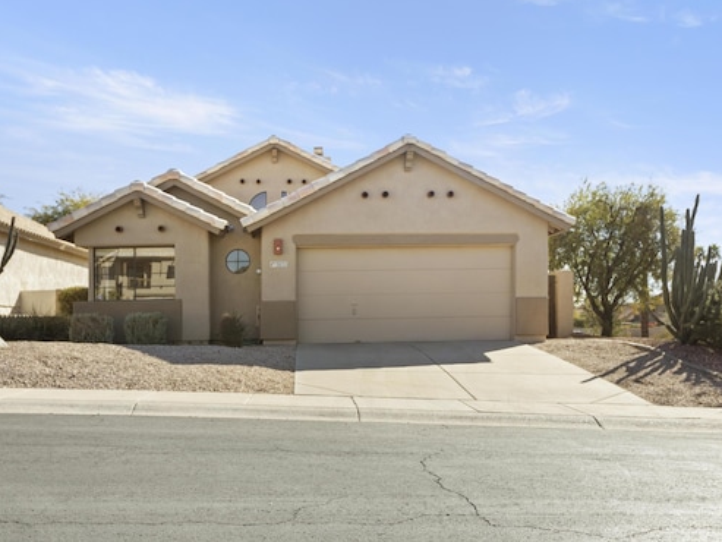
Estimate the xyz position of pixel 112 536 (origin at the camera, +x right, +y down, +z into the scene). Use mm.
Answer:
(-1699, 1814, 4825)

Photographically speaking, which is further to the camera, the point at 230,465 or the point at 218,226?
the point at 218,226

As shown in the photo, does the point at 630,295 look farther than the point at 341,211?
Yes

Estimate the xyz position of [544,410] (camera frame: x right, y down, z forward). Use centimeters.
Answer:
(266, 204, 1053)

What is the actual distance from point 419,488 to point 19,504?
324 centimetres

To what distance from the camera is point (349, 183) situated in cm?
1798

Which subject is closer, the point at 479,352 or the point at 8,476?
the point at 8,476

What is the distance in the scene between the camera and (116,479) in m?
6.17

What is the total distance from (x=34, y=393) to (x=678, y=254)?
43.5ft

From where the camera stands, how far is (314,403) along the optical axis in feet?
34.1

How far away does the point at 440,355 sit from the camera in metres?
15.6

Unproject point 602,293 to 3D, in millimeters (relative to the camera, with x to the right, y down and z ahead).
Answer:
(9810, 927, 29571)

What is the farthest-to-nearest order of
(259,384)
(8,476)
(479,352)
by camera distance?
(479,352), (259,384), (8,476)

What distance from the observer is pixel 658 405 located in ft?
37.9

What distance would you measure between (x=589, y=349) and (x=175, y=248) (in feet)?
34.0

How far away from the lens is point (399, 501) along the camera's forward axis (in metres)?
5.86

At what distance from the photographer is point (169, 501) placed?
5632mm

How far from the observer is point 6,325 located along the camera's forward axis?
55.2 ft

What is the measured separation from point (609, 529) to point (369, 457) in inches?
104

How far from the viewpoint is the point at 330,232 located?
1782 cm

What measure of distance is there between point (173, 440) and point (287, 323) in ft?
31.5

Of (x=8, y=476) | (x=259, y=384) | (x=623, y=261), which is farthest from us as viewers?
(x=623, y=261)

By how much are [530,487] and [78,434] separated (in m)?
4.90
